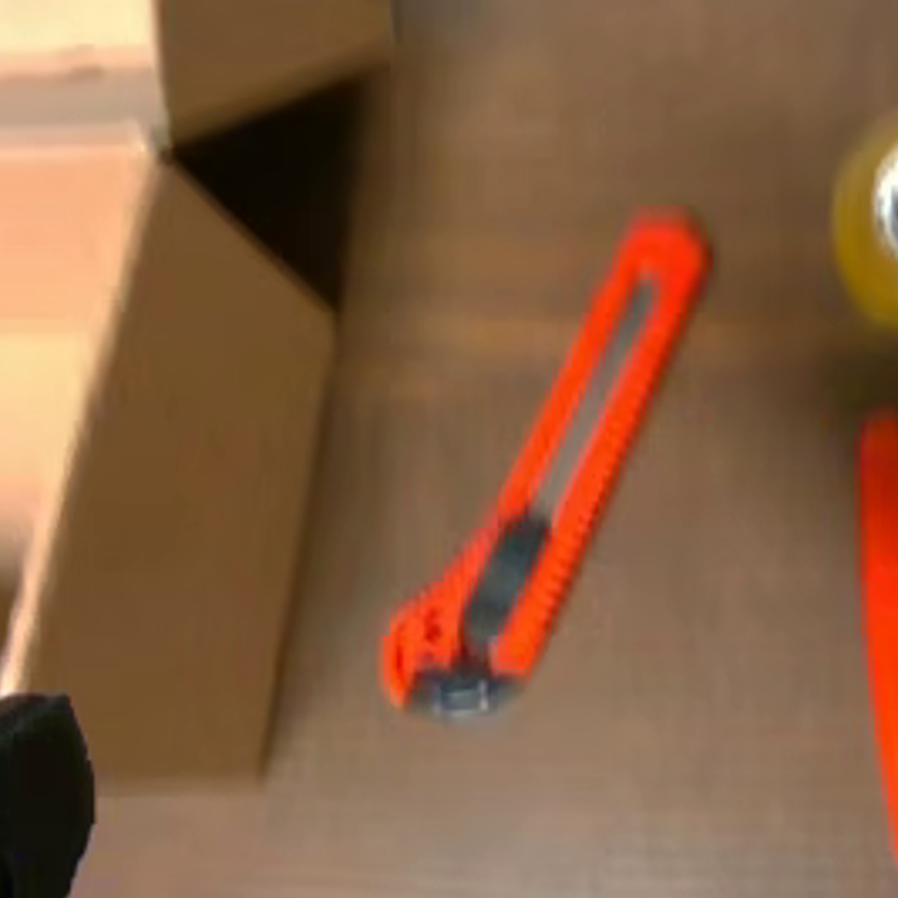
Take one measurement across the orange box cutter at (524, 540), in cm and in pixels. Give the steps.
Actual span ≈ 14.7 cm
Edges: (423, 711), (705, 240)
Span in pixels = sqrt((705 - 423)^2 + (711 - 240)^2) = 549 px
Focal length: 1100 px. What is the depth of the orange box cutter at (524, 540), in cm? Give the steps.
Depth = focal length * actual span / span in pixels = 1100 * 14.7 / 549 = 29.5 cm
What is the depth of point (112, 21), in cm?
37.8
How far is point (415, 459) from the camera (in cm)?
30.7
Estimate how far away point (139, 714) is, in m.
0.24
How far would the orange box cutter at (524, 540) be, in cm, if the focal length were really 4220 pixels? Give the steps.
Depth = focal length * actual span / span in pixels = 4220 * 14.7 / 549 = 113.0 cm
